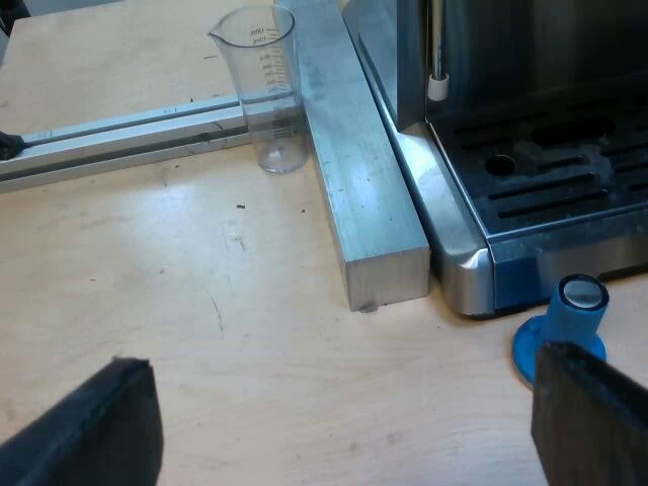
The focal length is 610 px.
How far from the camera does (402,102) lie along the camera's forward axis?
41.0 centimetres

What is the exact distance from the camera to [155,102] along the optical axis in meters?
0.561

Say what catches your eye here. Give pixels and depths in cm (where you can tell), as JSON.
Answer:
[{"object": "blue knobbed tamper", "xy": [567, 329], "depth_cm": 31.4}, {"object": "measuring glass", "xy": [265, 86]}, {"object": "pale wooden bench", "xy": [152, 284], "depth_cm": 42.8}]

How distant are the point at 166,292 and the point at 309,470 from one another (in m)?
0.163

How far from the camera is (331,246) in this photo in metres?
0.433

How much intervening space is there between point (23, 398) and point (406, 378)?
23.4cm

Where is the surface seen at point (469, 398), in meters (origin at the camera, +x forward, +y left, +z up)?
(0.352, -0.078, -0.080)

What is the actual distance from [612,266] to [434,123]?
0.146 m

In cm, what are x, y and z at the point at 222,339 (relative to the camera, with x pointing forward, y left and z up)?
(39.3, 7.0, -5.2)

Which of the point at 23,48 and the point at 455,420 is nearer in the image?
the point at 455,420

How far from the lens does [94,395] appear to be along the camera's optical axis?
9.8cm

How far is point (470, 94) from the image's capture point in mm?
413

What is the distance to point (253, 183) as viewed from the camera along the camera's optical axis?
482mm

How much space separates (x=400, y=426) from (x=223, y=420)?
0.102 metres

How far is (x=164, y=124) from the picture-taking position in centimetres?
49.7

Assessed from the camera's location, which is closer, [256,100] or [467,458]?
[467,458]

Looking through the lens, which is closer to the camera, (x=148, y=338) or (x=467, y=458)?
(x=467, y=458)

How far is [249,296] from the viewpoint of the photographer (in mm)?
413
